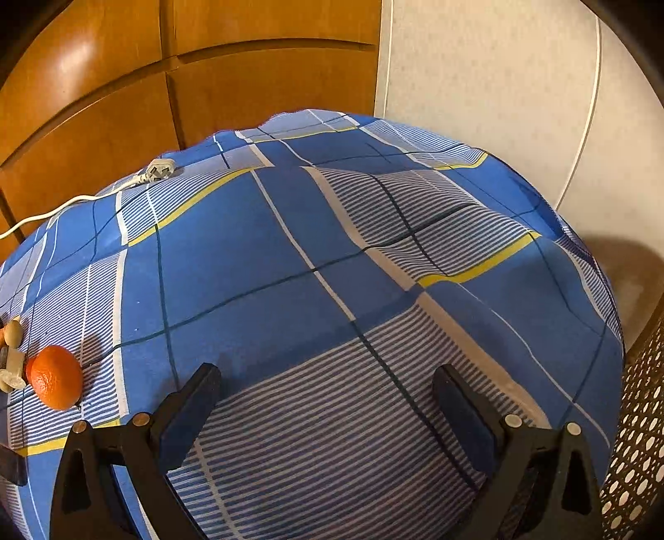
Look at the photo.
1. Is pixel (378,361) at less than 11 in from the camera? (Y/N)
Y
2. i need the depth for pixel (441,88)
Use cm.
approximately 30.4 cm
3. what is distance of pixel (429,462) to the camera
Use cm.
approximately 8.4 cm
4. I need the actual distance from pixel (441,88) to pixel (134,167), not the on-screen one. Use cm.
approximately 53.5 cm
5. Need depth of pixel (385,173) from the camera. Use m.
approximately 0.248 m
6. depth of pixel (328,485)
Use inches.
approximately 3.1 in
